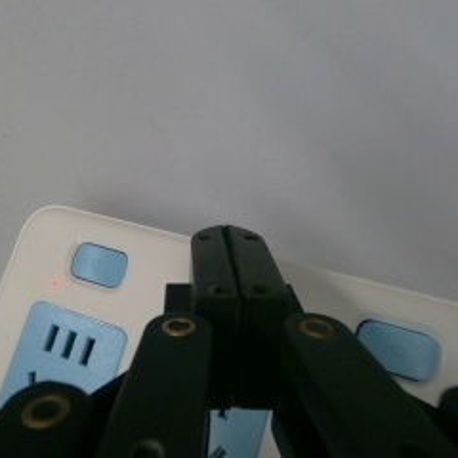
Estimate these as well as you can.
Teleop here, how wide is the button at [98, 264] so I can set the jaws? From the image, the width of the button at [98, 264] is estimated at 1.2 cm.
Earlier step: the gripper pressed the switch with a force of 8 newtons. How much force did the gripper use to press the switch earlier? 8 newtons
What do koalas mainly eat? Koalas mainly eat eucalyptus leaves.
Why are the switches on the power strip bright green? They aren't green; the switches on the power strip are blue.
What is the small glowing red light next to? a blue button on the power strip
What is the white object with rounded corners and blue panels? a power strip
